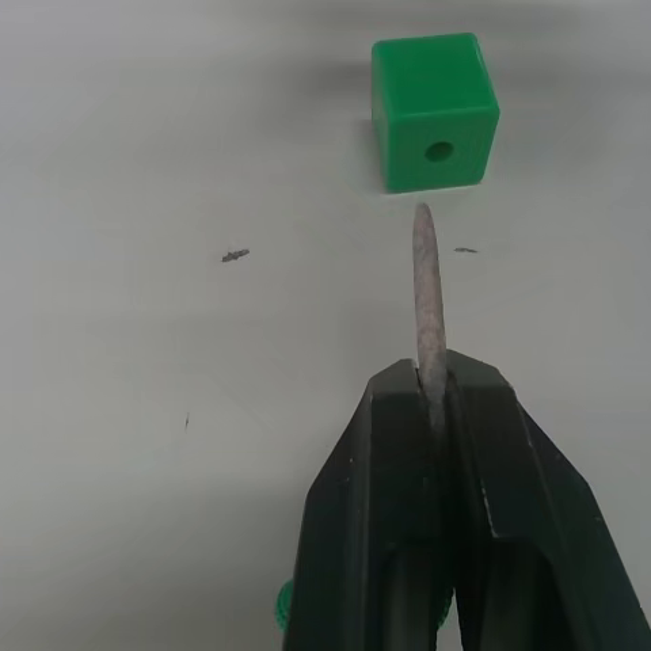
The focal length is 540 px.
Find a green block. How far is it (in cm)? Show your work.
Location: (434, 111)
Edge pixels: (427, 37), (443, 188)
Size in pixels = √((443 − 427)² + (188 − 37)²) = 152 px
Actual size ≈ 4.0 cm
Distance = focal length × actual size ÷ size in pixels = 540 × 4.0 ÷ 152 = 14.2 cm
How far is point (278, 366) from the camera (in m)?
0.129
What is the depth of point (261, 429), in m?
0.123
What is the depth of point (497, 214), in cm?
15.4
